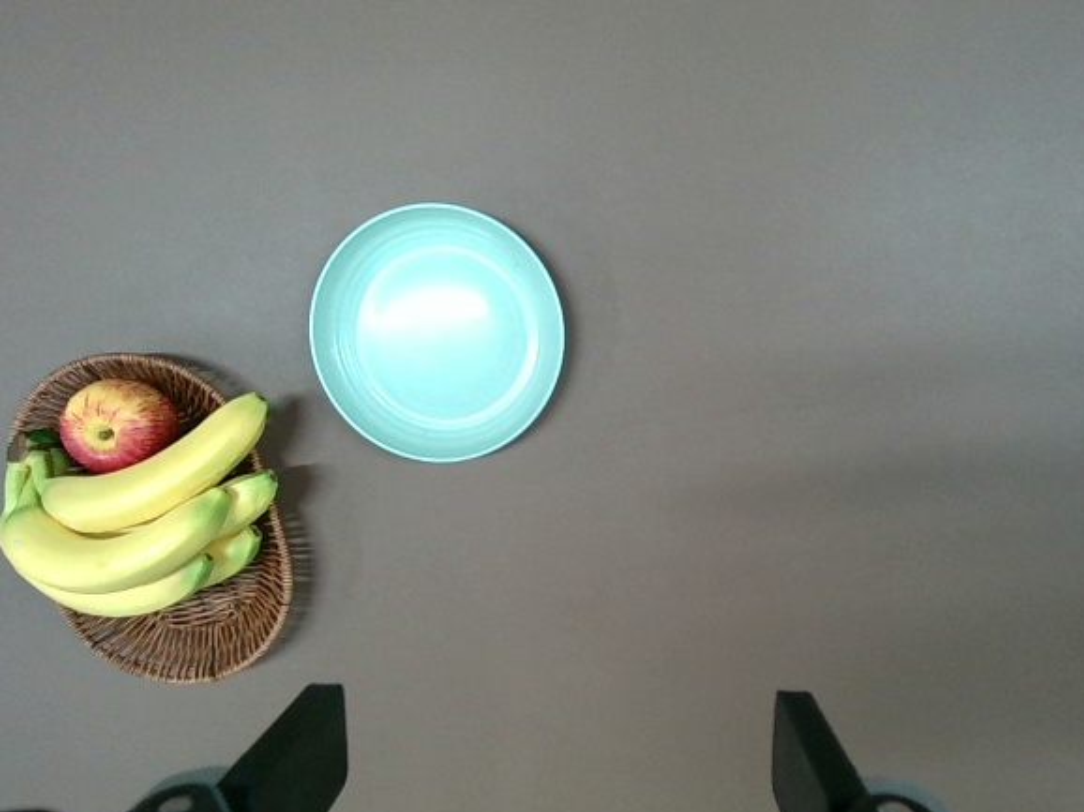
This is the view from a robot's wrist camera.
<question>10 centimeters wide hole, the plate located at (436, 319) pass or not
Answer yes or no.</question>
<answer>No</answer>
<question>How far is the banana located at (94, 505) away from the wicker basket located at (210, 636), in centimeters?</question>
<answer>15.8</answer>
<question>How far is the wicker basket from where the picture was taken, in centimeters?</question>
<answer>62.2</answer>
